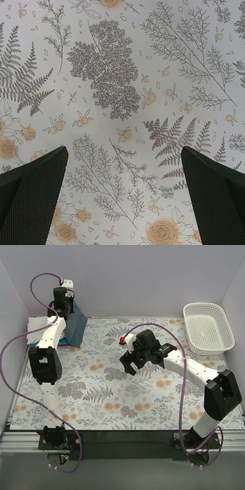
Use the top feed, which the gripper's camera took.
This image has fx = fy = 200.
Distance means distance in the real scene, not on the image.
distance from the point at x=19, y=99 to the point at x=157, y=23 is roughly 21 cm
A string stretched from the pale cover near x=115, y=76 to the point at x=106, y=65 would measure 2 cm.
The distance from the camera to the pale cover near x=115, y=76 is 27 cm.
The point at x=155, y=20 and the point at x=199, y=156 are 21 cm apart.
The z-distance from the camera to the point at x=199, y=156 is 12 cm.
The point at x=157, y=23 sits 26 cm from the camera.
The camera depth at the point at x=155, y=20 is 26 cm.
